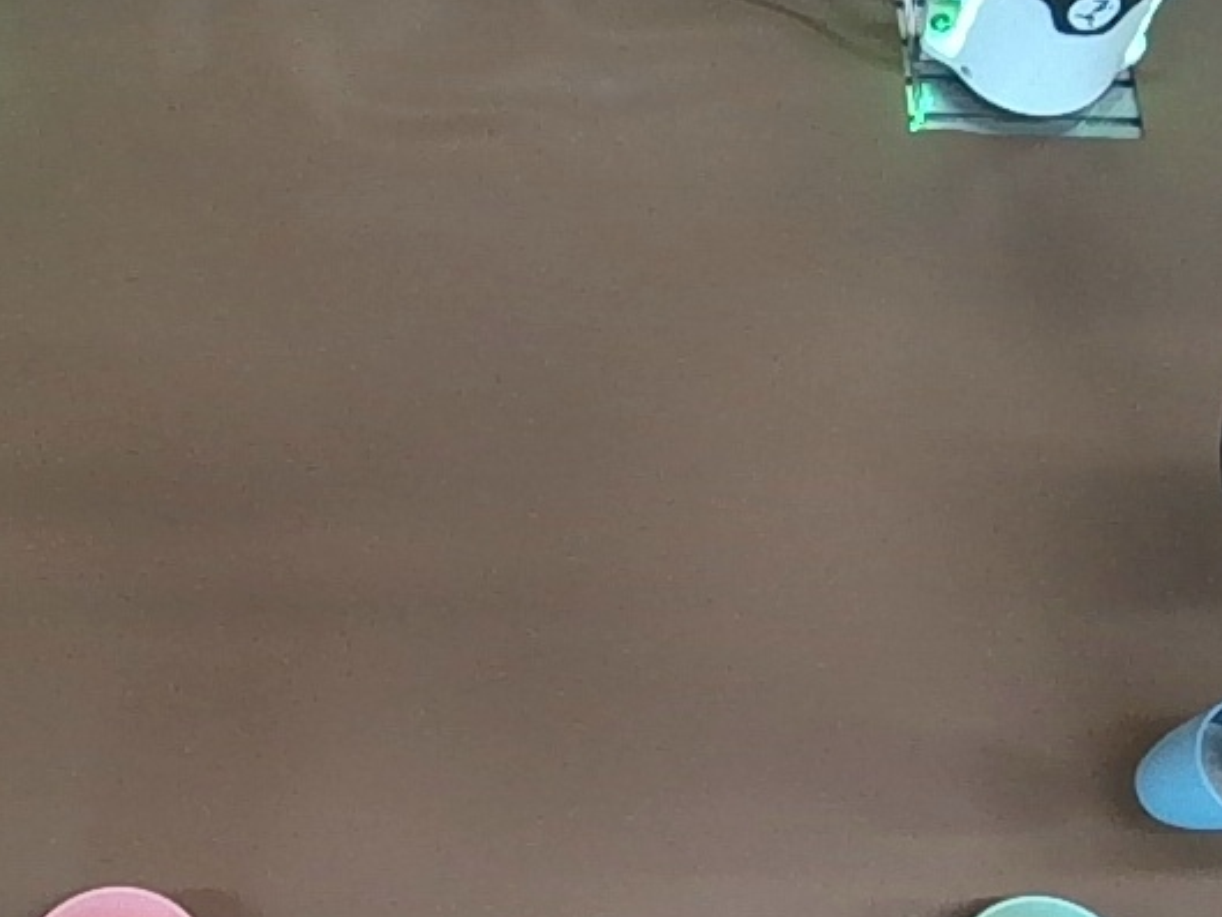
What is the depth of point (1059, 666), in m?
1.095
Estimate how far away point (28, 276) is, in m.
1.199
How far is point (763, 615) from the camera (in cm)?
110.8
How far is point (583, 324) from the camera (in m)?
1.184
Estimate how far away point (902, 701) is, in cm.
108.7
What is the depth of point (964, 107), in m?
1.257
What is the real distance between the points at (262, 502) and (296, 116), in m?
0.336
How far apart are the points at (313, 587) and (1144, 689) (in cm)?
60.9
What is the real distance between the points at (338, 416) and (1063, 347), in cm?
56.9
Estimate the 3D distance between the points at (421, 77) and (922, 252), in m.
0.432
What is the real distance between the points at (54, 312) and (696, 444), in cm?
51.2
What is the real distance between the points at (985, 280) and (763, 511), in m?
0.277
